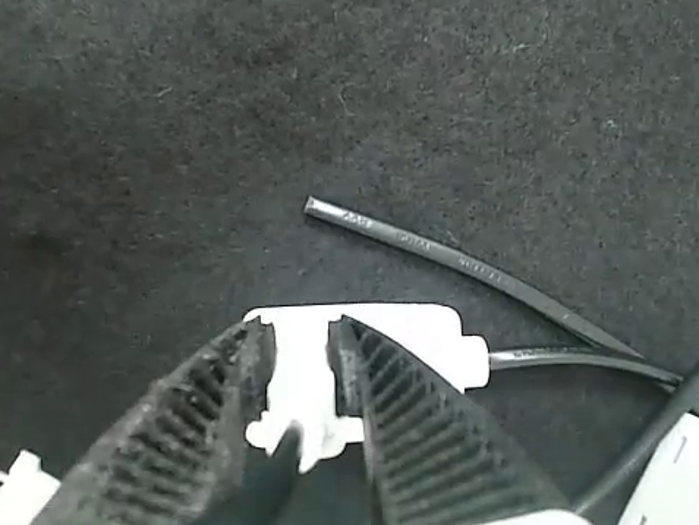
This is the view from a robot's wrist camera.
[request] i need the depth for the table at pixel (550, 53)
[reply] 17.4 centimeters
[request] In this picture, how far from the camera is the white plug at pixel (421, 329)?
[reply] 15.5 centimeters
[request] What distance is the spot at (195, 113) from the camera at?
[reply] 16.1 centimeters
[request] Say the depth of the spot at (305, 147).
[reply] 16.4 centimeters
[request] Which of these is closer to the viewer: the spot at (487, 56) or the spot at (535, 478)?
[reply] the spot at (535, 478)
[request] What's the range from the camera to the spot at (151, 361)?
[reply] 15.7 centimeters
